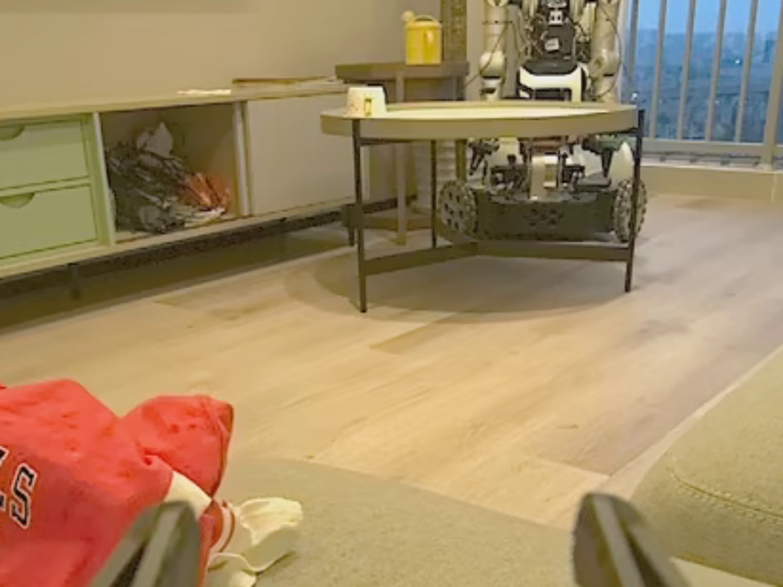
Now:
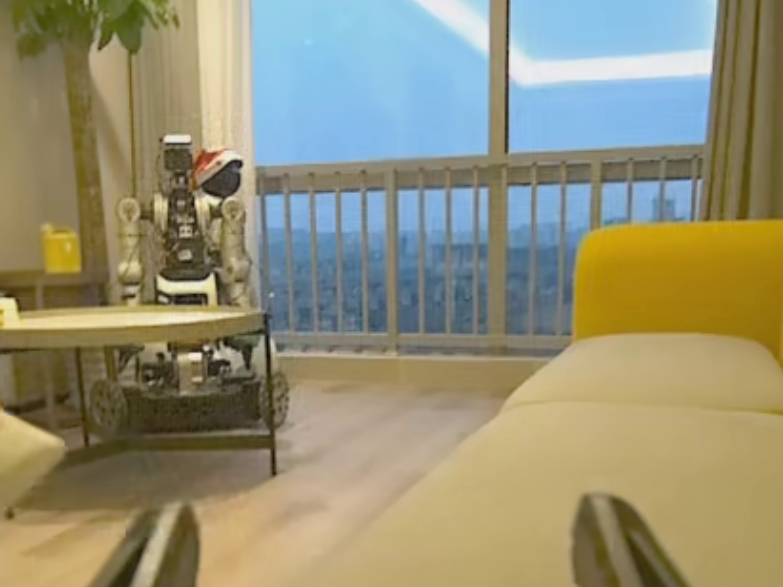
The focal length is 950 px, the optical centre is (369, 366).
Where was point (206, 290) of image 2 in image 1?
[571, 85]
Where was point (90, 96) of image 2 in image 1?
out of view
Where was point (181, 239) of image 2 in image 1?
[550, 26]
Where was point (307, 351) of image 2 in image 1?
[667, 160]
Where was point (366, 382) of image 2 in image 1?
[731, 198]
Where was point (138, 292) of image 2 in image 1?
[498, 86]
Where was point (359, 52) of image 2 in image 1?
out of view
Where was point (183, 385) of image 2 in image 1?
[534, 190]
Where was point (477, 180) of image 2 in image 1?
out of view
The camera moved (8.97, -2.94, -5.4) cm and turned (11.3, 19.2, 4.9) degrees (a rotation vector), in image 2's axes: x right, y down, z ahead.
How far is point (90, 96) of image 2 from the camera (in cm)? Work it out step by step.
Match in image 1: out of view, so can't triangulate
Depth by eye ≈ 342.8 cm
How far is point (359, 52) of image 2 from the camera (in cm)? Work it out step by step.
Match in image 1: out of view, so can't triangulate
Depth by eye ≈ 389.0 cm
